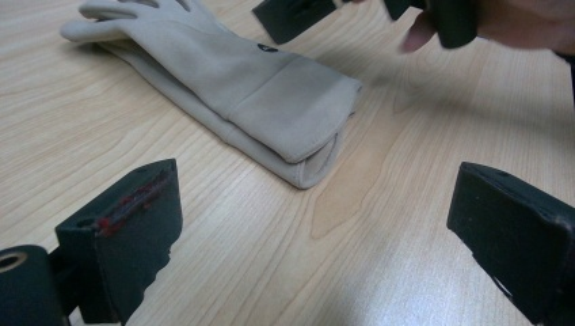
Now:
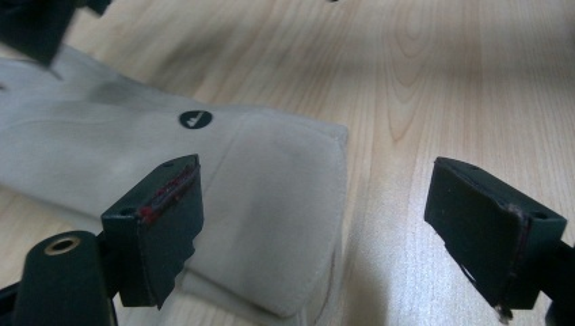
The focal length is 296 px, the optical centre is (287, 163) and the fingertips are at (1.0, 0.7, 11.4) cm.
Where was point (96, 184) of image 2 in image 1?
[197, 63]
